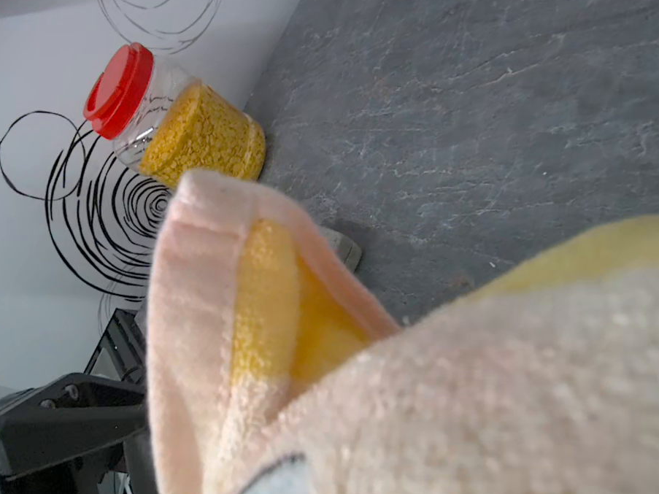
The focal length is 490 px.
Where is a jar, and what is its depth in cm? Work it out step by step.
Position in the image: (173, 130)
Endpoints: (148, 174), (204, 83)
Size in pixels = √((204 - 148)² + (174 - 83)²) = 107 px
Real size ≈ 12.4 cm
Distance = focal length × real size / size in pixels = 490 × 12.4 / 107 = 56.8 cm
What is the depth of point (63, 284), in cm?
79.1
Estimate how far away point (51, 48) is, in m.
0.67
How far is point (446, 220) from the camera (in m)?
0.41
